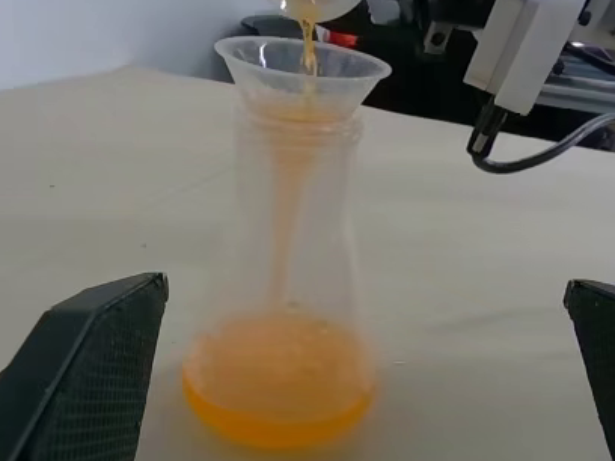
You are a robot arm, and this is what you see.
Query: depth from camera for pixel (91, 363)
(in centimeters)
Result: 7.0
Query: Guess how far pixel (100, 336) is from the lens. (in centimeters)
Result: 7.4
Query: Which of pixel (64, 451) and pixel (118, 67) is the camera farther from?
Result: pixel (118, 67)
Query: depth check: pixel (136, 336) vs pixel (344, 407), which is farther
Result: pixel (344, 407)
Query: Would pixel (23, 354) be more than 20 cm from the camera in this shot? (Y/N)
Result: N
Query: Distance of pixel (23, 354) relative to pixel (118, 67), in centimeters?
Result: 88.1
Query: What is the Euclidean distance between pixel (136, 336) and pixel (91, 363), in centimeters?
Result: 1.8
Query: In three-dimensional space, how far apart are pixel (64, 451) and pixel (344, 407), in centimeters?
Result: 21.6
